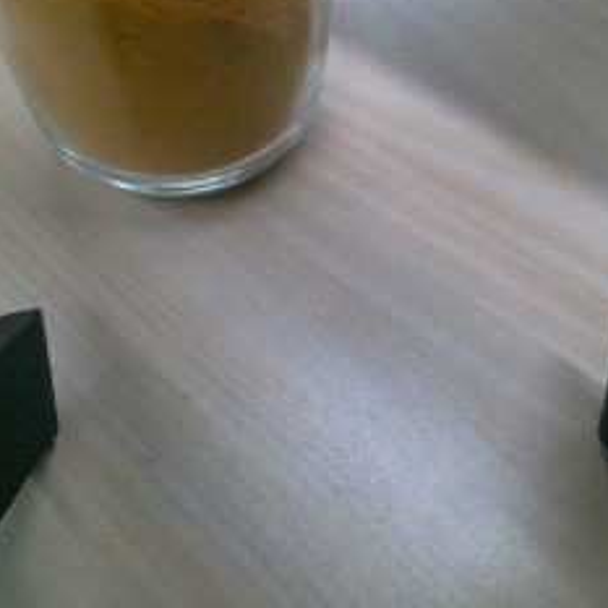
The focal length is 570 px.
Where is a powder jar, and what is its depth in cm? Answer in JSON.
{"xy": [168, 71], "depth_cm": 11.2}
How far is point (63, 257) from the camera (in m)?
0.135
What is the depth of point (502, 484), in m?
0.113
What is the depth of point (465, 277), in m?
0.133
